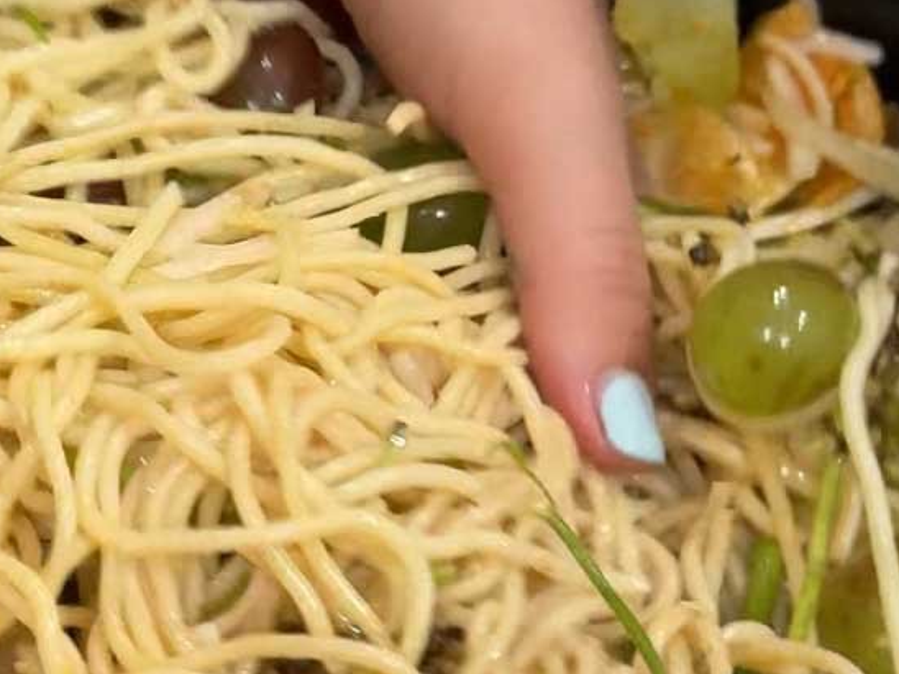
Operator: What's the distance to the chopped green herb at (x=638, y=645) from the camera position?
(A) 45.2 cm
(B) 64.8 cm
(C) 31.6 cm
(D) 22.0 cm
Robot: (A) 45.2 cm
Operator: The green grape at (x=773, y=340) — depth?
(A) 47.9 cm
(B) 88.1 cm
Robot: (A) 47.9 cm
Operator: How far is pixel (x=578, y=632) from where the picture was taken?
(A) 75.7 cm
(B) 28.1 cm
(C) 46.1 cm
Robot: (C) 46.1 cm
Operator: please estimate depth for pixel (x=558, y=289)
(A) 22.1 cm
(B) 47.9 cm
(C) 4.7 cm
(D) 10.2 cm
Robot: (B) 47.9 cm
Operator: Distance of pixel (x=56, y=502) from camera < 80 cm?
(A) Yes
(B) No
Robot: (A) Yes
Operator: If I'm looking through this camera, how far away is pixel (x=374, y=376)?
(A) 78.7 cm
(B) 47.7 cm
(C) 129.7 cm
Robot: (B) 47.7 cm
